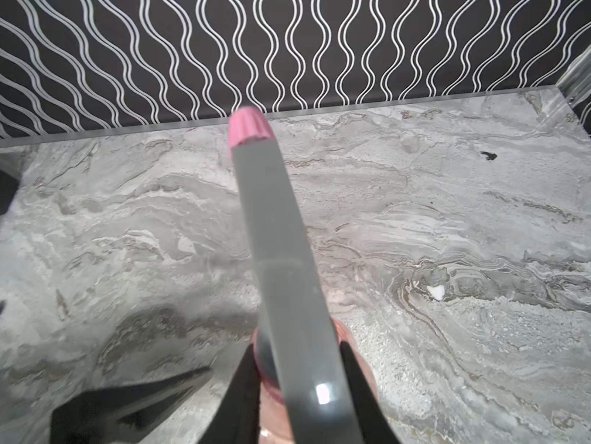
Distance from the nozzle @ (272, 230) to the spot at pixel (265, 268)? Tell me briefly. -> Estimated: 1.1 centimetres.
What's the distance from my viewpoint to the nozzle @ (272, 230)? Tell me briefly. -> Approximately 7.6 centimetres.
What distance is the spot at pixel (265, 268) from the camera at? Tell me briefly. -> It's about 7.3 centimetres away.
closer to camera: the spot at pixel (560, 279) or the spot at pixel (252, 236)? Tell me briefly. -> The spot at pixel (252, 236) sits closer.
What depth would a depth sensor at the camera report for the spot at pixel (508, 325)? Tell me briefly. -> That's 29.7 centimetres.
